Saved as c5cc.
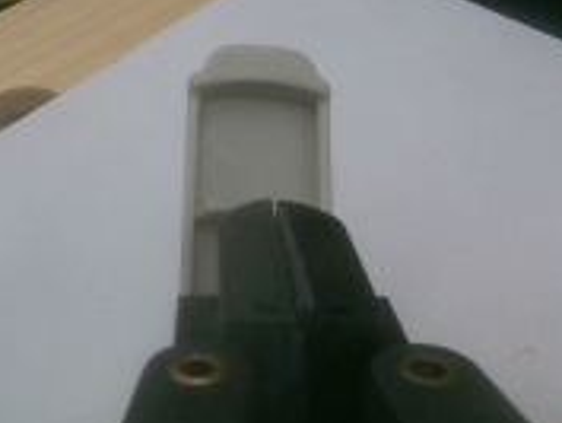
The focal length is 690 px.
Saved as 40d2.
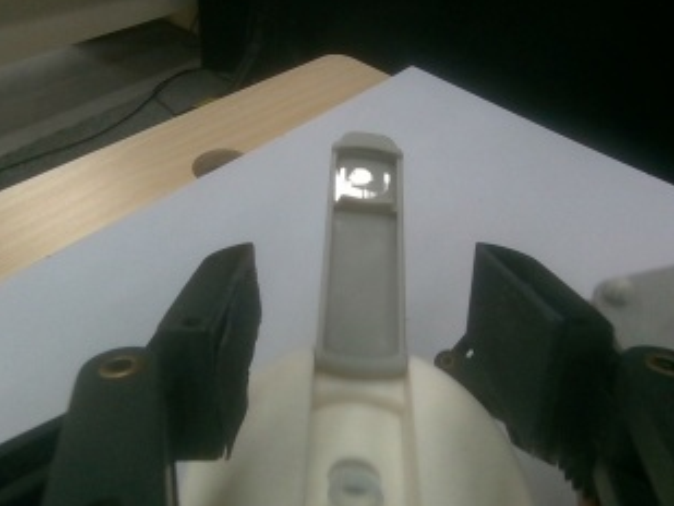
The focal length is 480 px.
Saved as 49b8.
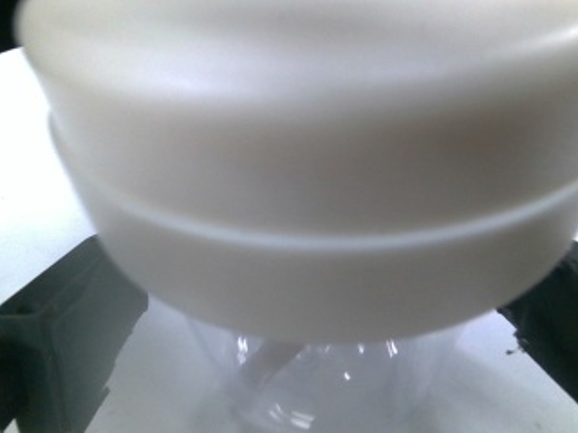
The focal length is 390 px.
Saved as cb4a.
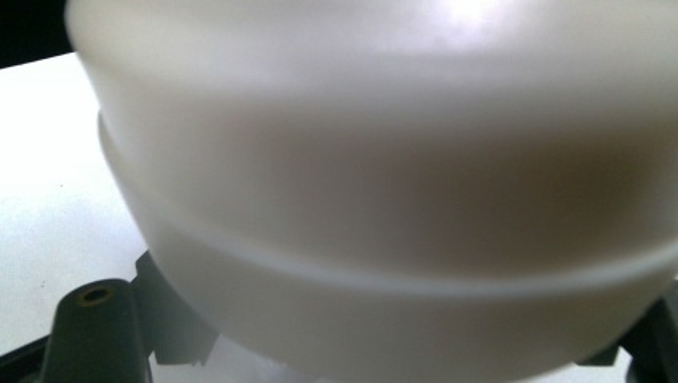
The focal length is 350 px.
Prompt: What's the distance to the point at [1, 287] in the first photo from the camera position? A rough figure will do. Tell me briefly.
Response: 26 centimeters from the camera.

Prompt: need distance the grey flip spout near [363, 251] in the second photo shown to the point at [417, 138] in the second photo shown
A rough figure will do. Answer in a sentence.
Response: I get 30 centimeters.

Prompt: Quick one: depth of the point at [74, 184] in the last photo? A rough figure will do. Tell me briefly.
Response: Somewhere near 19 centimeters.

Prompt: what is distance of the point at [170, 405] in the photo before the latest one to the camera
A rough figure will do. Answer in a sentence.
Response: The point at [170, 405] in the photo before the latest one sits about 13 centimeters away.

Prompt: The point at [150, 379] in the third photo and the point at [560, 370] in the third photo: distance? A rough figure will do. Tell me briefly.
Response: Around 12 centimeters.

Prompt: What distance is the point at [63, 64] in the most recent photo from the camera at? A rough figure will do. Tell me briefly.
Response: Somewhere near 31 centimeters.

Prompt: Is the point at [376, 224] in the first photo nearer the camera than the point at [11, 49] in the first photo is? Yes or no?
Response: Yes

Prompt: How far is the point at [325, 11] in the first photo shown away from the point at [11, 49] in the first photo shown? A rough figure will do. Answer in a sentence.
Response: The distance is about 19 centimeters.

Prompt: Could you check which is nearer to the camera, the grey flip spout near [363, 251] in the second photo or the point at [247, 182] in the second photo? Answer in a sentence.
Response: The grey flip spout near [363, 251] in the second photo is the nearer one.

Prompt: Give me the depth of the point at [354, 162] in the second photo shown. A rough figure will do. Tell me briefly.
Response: Approximately 16 centimeters.

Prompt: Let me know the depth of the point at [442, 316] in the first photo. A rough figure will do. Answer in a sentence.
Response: The camera is 28 centimeters from the point at [442, 316] in the first photo.

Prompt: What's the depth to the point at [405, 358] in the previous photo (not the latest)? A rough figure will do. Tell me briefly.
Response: Somewhere near 13 centimeters.

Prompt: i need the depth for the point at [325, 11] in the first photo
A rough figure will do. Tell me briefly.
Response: Looks like 43 centimeters.

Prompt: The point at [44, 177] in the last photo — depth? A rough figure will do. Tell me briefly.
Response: 19 centimeters or so.

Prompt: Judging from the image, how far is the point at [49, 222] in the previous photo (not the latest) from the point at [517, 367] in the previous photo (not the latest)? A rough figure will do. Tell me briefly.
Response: Just about 21 centimeters.

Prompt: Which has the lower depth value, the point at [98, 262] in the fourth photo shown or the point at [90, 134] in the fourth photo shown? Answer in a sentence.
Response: The point at [98, 262] in the fourth photo shown is the nearer one.

